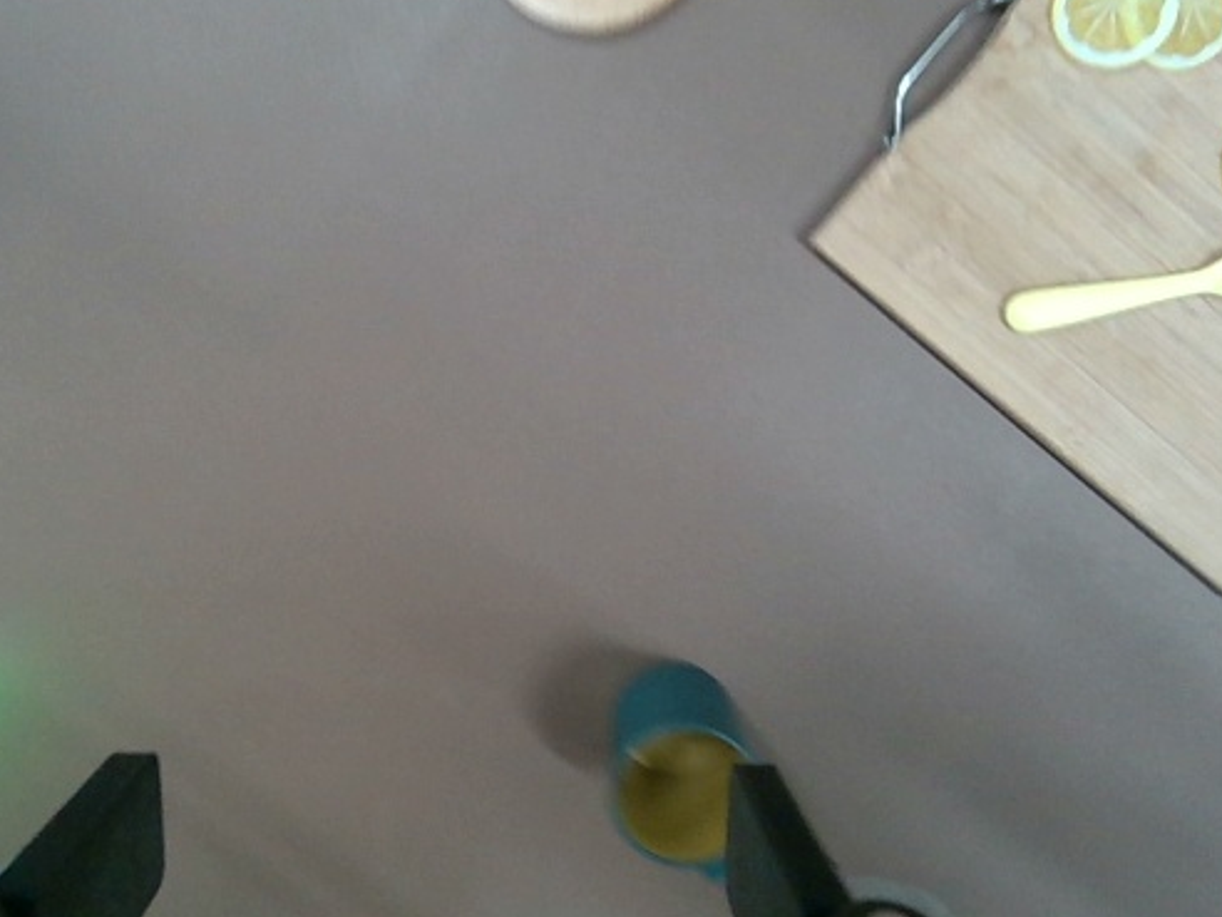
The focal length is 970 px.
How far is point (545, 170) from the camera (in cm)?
55.5
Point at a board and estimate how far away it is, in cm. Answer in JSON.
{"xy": [1099, 269], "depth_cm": 52.3}
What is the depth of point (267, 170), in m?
0.569
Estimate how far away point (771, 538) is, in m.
0.580
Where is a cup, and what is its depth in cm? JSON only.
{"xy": [679, 764], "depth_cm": 58.2}
